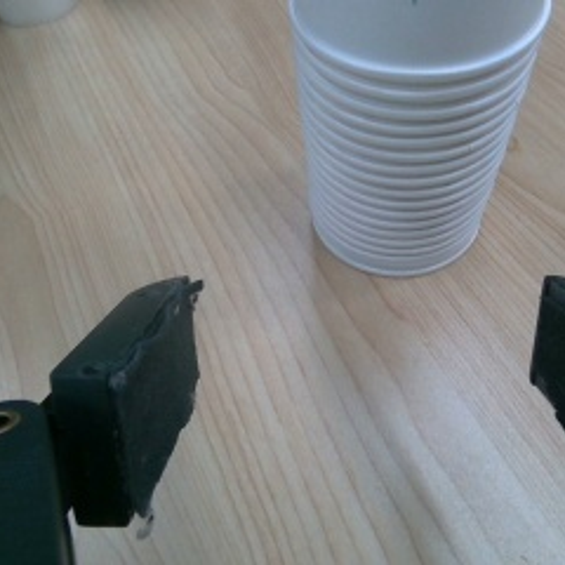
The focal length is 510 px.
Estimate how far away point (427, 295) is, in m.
0.201
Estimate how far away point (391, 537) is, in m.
0.157
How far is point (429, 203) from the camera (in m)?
0.168
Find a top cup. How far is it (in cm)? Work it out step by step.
Location: (403, 41)
Opposite edges: (307, 41), (535, 41)
Size in pixels = 535 − 307 = 228 px
Physical size ≈ 5.8 cm
Distance from the camera = focal length × physical size / size in pixels = 510 × 5.8 / 228 = 13.0 cm
